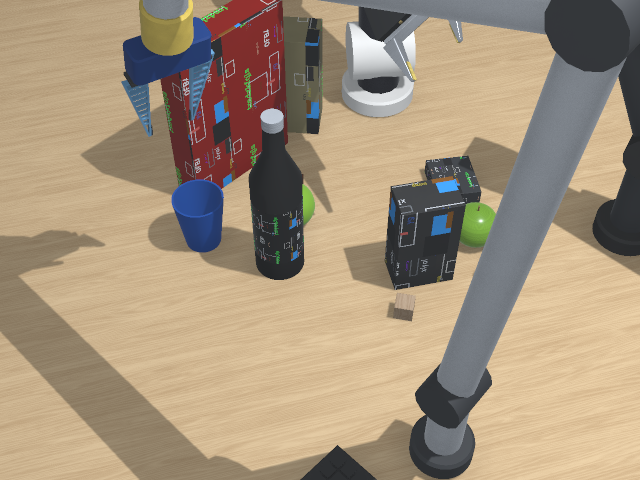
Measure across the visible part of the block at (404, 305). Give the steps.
True size ≈ 3.8 cm
Edge pixels: (402, 319), (406, 294)
Size in the image = sqrt((406 - 402)^2 + (319 - 294)^2) = 25 px
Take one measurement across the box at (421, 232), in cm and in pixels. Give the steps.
True size ≈ 10.8 cm
Edge pixels: (387, 230), (460, 235)
Size in the image = sqrt((460 - 387)^2 + (235 - 230)^2) = 73 px
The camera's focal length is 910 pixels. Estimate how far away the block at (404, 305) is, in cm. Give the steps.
Distance = focal length * true size / size in the image = 910 * 3.8 / 25 = 138.3 cm
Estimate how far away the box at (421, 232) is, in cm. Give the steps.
Distance = focal length * true size / size in the image = 910 * 10.8 / 73 = 134.6 cm
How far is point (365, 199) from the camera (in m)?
1.506
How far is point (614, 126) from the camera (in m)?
1.622
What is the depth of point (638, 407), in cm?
125.0
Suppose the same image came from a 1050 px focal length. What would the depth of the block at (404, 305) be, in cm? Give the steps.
Distance = focal length * true size / size in the image = 1050 * 3.8 / 25 = 159.6 cm
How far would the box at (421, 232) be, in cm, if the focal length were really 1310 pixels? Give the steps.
Distance = focal length * true size / size in the image = 1310 * 10.8 / 73 = 193.8 cm
